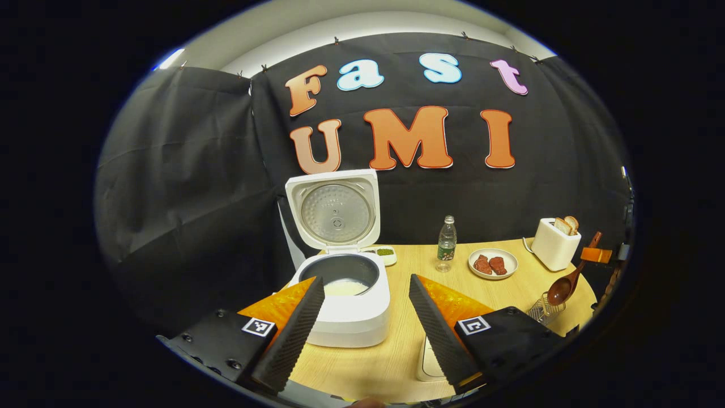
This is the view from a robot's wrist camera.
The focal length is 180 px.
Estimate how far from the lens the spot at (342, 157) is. 85.0 cm
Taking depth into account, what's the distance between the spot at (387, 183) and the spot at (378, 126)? 29.4 cm
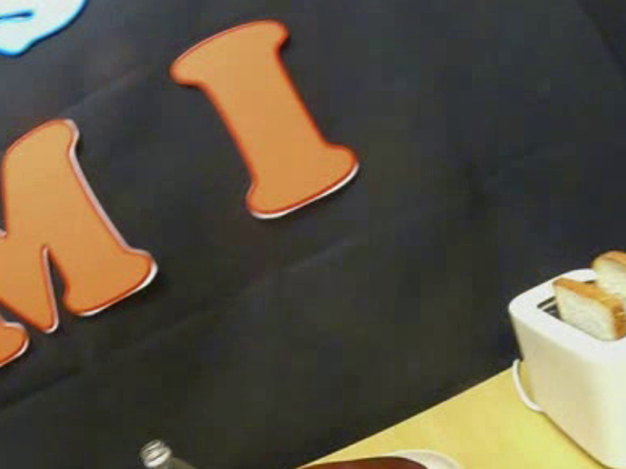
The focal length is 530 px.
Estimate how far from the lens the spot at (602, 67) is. 74.5 cm
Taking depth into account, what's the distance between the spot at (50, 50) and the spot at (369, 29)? 46.9 cm
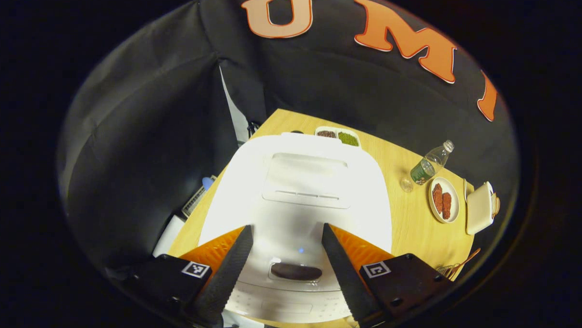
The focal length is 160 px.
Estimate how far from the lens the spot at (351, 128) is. 58.2 cm
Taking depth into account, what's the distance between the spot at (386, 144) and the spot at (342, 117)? 22.4 cm
